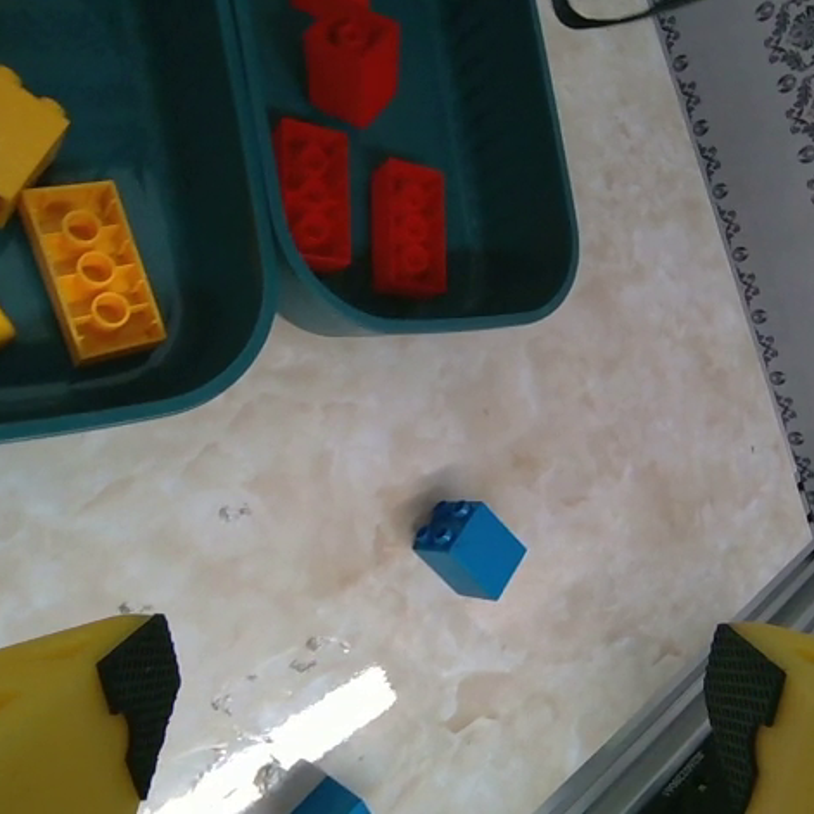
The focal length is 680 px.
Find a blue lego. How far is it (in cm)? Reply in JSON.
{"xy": [465, 541], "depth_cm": 32.3}
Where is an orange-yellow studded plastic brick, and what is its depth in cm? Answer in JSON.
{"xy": [76, 225], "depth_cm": 25.4}
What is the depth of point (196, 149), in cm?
27.6
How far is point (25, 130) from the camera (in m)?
0.23
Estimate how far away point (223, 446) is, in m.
0.29
